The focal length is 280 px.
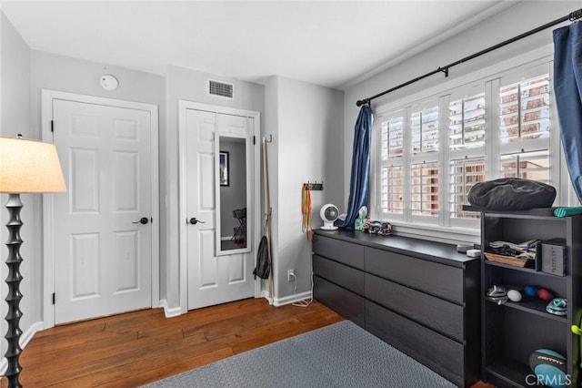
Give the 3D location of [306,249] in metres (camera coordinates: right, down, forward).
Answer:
(0.18, 0.66, 3.29)

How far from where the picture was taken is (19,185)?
4.66 feet

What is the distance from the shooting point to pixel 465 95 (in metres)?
2.26

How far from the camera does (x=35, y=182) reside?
4.85ft

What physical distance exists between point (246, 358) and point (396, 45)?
9.50ft

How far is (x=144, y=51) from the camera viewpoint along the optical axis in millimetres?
2551

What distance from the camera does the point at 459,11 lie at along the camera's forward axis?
2023 mm

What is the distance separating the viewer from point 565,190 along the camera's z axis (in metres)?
1.72

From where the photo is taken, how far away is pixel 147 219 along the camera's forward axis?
9.69 feet

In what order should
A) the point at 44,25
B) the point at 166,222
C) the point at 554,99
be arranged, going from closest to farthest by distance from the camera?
the point at 554,99
the point at 44,25
the point at 166,222

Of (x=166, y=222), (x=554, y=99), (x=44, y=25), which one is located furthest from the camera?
(x=166, y=222)

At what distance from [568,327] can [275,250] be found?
2341 millimetres

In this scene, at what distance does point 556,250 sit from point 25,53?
4.12 metres

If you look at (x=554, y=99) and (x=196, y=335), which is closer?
(x=554, y=99)

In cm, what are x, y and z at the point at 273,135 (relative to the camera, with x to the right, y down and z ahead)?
(-20, -67, 314)

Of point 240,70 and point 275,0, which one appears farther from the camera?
point 240,70

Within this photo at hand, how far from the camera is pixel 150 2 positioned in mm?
1913

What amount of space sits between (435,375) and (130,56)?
12.0 ft

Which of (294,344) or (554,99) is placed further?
(294,344)

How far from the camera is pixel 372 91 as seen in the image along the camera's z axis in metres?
3.13

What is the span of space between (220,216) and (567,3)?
321 cm

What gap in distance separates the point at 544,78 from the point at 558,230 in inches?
39.2

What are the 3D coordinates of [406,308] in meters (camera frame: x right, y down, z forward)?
(0.88, 0.88, 2.12)
